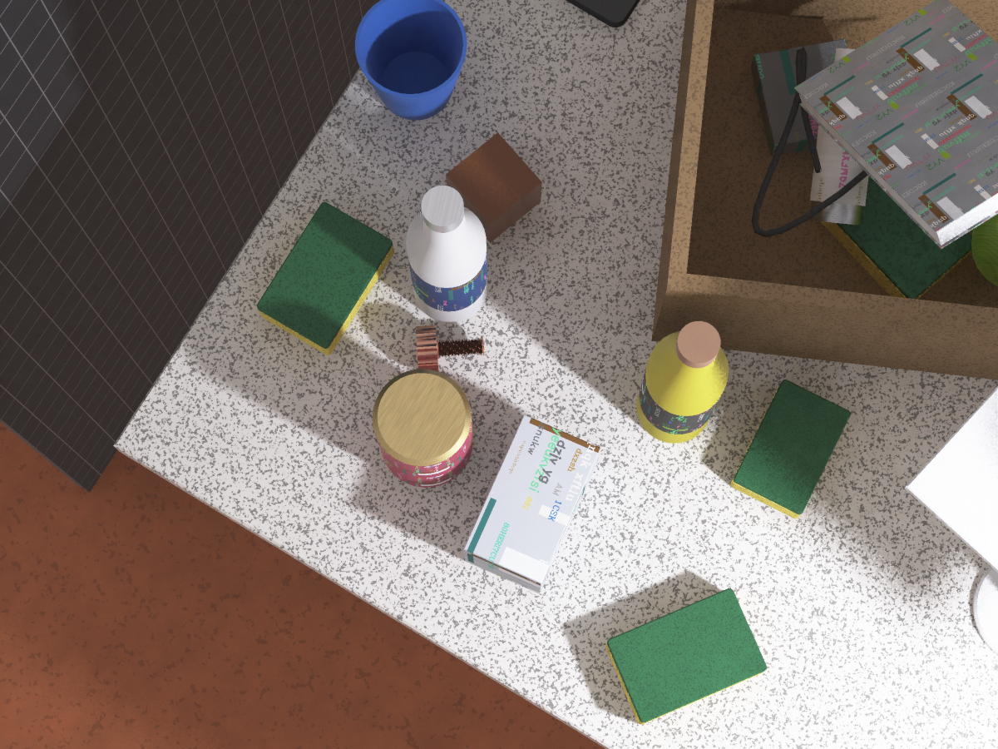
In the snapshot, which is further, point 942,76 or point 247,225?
point 247,225

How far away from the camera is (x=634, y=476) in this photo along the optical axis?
5.635 ft

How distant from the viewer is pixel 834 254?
1752mm

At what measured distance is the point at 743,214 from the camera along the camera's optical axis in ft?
5.771

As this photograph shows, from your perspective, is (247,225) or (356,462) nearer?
(356,462)

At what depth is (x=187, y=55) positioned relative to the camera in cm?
211.3

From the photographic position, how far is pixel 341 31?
8.445 feet

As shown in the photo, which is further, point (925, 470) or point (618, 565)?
point (618, 565)

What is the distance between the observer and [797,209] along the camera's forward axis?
176.0cm

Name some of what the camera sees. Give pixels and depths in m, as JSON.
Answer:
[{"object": "bolt", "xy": [439, 349], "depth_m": 1.715}]

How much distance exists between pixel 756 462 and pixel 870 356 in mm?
125

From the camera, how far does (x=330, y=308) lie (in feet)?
5.626

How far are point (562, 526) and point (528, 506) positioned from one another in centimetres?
3.0

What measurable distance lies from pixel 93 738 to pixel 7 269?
2.697 feet

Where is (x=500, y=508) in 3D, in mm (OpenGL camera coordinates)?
(1, -102, -1639)

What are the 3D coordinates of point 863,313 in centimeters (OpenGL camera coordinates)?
(26.6, 4.5, -157.7)

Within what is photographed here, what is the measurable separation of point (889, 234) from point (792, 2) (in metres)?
0.210

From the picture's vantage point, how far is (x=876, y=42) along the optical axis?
1.656 metres
